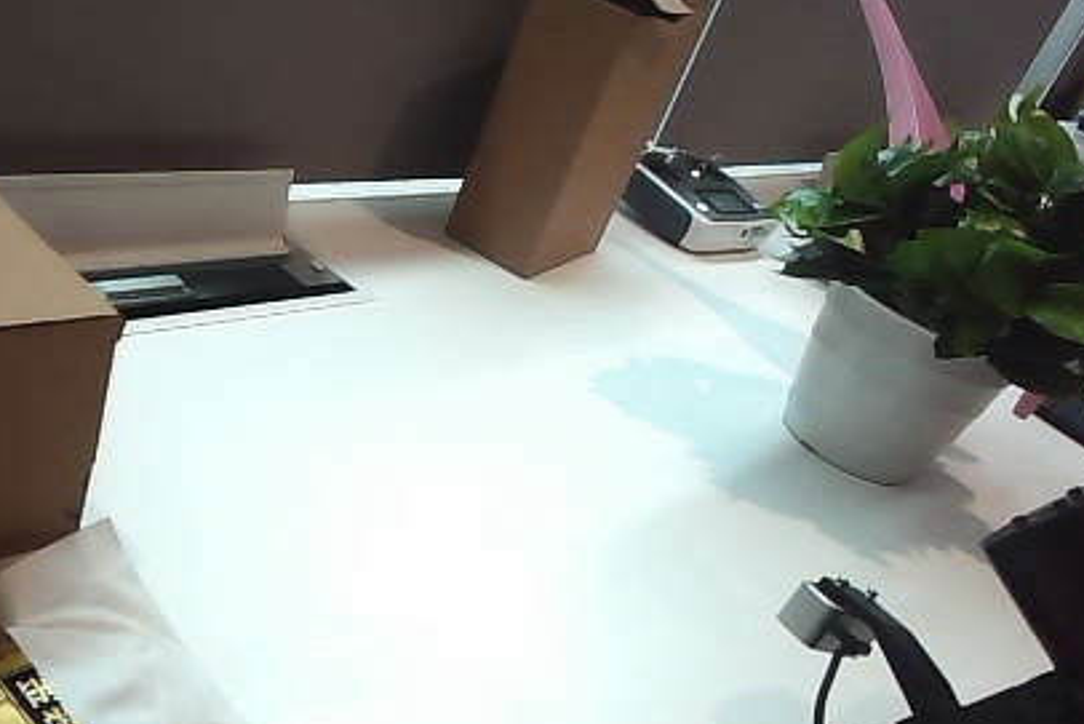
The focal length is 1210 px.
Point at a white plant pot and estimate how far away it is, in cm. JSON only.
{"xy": [877, 404], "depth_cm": 91.9}
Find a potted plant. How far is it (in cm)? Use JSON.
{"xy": [983, 265], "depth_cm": 81.2}
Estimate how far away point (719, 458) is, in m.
0.918
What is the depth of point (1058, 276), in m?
0.807
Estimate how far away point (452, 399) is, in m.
0.855
